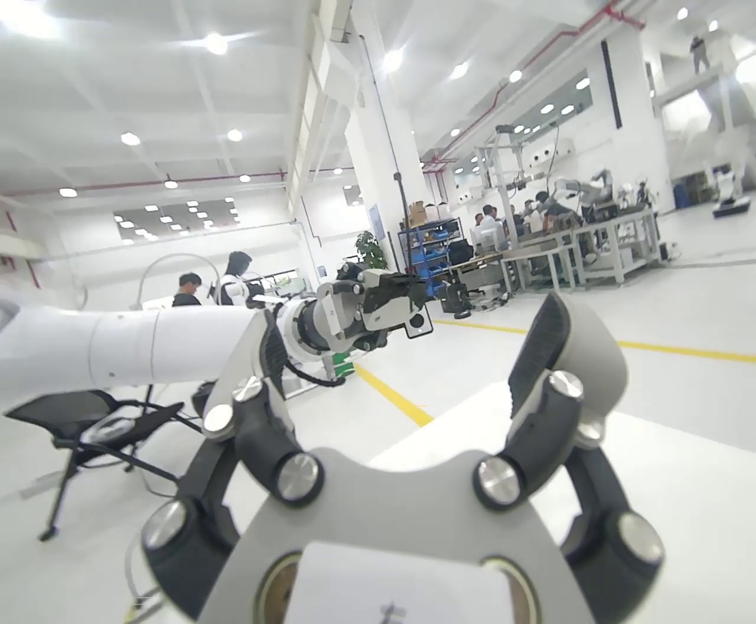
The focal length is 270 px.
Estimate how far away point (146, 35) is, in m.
2.949
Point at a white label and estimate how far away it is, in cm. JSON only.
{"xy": [342, 584], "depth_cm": 4.3}
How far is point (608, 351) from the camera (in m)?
0.077
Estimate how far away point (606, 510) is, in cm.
6.1
